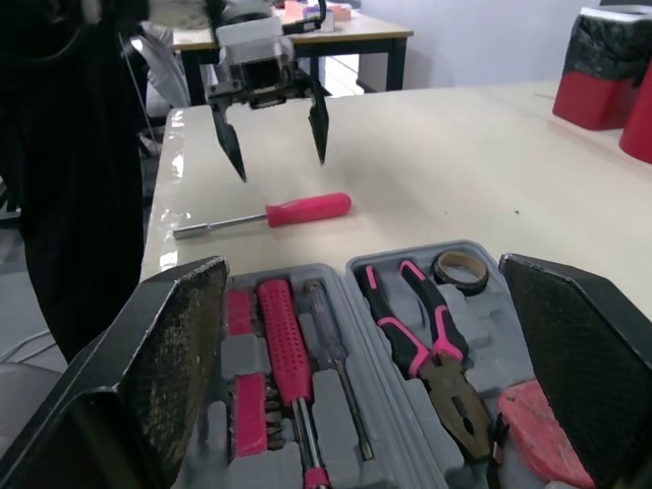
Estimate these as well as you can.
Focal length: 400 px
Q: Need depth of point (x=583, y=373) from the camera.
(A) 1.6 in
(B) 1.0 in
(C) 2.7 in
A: (C) 2.7 in
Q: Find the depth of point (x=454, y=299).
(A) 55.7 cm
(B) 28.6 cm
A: (B) 28.6 cm
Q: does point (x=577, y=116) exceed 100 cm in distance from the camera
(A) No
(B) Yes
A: (A) No
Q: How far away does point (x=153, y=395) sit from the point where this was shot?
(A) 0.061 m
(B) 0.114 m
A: (A) 0.061 m
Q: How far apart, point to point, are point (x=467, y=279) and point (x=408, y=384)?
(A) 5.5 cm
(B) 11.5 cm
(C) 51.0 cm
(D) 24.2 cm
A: (B) 11.5 cm
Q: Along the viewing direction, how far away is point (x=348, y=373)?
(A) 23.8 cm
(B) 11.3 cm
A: (A) 23.8 cm
